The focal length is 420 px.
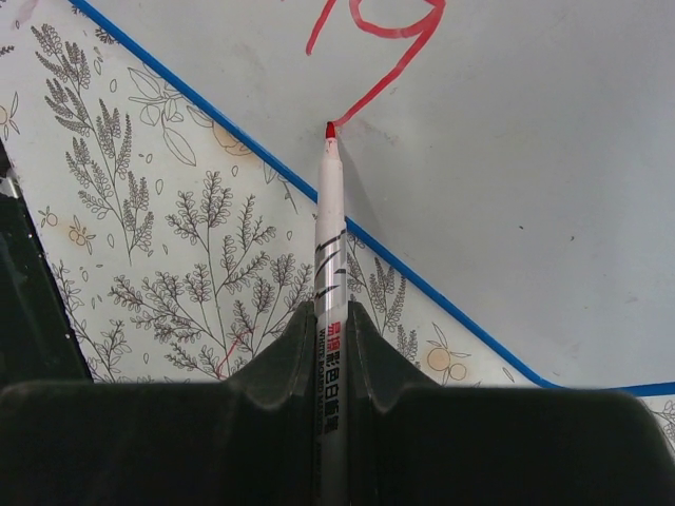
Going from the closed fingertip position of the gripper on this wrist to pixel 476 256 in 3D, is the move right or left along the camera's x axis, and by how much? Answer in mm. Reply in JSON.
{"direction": "right", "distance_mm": 63}

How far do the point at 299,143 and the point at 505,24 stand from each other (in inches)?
3.78

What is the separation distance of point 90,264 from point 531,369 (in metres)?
0.216

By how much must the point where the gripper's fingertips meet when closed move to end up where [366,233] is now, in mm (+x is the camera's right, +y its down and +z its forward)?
(14, -30, 36)

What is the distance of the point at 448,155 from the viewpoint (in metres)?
0.176

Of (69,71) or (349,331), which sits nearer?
(349,331)

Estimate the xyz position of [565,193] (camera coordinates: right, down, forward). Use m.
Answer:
(0.097, -0.027, 0.174)

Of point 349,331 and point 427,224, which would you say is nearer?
point 349,331

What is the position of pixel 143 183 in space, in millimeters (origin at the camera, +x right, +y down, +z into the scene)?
(-89, -34, 190)

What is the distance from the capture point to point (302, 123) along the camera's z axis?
0.179m

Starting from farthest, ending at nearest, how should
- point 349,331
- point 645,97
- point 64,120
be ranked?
point 64,120, point 645,97, point 349,331

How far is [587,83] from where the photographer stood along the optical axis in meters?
0.165

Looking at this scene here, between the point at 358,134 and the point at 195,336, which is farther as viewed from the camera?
the point at 195,336

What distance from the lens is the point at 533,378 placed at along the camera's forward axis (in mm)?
192

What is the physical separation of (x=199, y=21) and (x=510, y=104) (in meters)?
0.135

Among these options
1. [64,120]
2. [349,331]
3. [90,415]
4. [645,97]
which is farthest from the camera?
[64,120]

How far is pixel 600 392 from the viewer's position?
33 millimetres

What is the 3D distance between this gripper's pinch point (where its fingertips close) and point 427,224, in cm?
6.2

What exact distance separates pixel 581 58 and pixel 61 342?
0.897 ft

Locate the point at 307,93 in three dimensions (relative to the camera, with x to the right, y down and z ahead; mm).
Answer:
(-13, -70, 176)

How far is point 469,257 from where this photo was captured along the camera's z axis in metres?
0.183

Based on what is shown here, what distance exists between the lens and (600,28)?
161 mm

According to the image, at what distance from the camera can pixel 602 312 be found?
0.600 feet

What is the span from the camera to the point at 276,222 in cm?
18.8

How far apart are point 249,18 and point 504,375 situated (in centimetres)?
19.5

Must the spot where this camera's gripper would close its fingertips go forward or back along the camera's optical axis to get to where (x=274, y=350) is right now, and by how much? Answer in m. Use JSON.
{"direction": "back", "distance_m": 0.055}

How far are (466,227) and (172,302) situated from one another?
0.142 m
